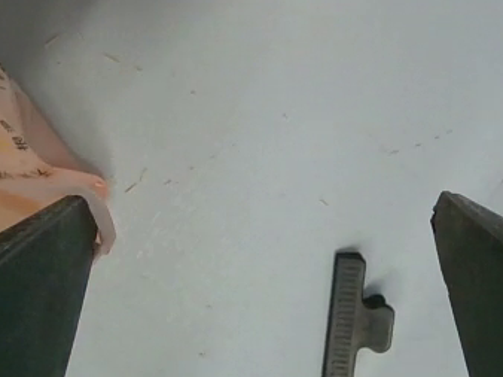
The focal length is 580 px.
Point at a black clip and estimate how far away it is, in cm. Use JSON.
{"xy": [359, 324], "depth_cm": 40.6}
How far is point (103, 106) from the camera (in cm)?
33.3
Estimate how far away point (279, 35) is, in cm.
36.0
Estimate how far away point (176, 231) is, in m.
0.361
